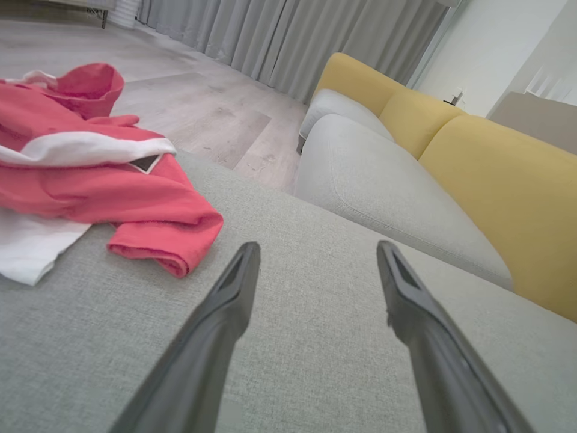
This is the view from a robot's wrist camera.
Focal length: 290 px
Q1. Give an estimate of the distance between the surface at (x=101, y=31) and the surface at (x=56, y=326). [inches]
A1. 113.8 inches

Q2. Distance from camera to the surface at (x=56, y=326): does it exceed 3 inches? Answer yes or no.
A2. Yes

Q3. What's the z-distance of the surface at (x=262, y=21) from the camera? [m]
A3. 3.239 meters

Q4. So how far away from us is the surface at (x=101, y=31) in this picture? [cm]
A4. 232.4 centimeters

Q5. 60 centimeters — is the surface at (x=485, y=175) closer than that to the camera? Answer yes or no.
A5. No

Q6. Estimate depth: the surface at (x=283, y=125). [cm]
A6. 230.4 centimeters

